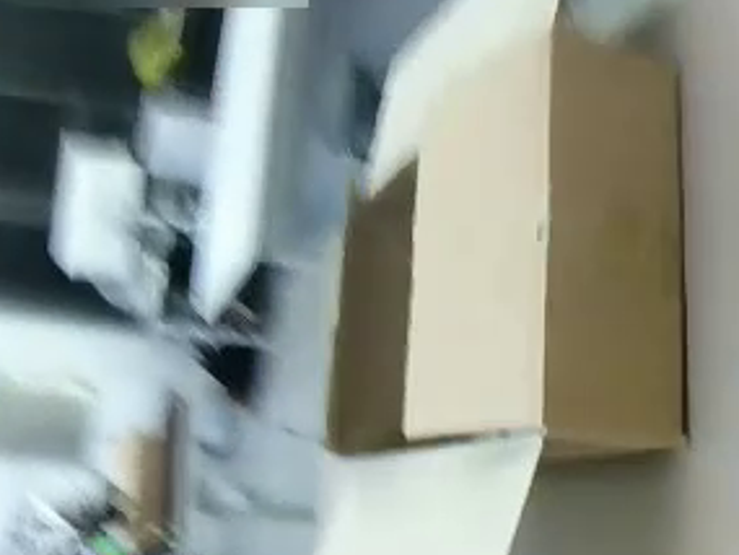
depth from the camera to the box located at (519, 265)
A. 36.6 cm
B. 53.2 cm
B
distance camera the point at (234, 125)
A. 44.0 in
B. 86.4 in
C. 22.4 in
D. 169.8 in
B
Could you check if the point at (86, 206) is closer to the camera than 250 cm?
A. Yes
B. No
B
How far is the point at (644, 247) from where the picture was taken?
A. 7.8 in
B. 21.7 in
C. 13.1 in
B
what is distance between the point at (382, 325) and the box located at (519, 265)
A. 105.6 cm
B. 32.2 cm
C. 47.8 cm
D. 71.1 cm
B
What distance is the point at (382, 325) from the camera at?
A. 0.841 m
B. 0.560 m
A
